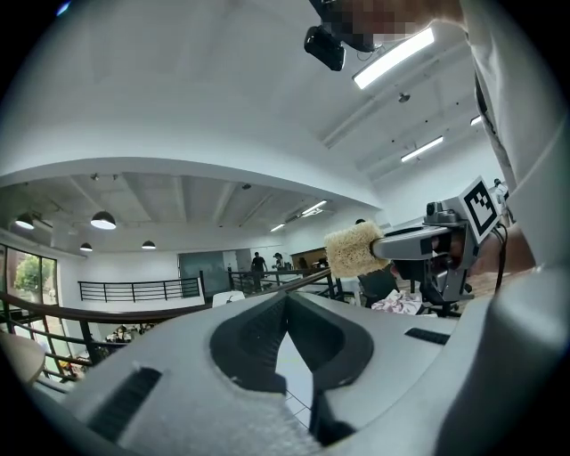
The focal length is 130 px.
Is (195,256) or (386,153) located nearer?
(386,153)

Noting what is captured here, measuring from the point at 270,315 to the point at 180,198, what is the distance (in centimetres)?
436.9

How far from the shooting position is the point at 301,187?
174.7 cm

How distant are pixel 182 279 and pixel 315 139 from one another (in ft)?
19.308

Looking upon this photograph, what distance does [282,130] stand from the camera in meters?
1.801

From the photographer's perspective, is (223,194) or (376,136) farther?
(223,194)

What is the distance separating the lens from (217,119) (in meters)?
1.187

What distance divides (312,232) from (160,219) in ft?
18.714

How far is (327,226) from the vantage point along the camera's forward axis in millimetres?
4859

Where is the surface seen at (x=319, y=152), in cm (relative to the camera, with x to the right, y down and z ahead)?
(61.0, -134.2, 221.9)

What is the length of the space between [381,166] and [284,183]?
346.6cm

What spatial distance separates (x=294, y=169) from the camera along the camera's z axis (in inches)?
65.63

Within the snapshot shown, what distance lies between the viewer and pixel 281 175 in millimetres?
1499

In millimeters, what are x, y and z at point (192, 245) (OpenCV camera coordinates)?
(-3495, 701, 4482)

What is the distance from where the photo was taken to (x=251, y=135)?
141.3 centimetres

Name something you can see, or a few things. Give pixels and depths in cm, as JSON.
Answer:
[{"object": "scrubber", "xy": [352, 249], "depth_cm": 16.0}]

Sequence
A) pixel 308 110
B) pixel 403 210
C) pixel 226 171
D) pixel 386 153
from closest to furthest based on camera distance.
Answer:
pixel 226 171
pixel 308 110
pixel 386 153
pixel 403 210

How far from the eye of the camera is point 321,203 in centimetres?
427.0
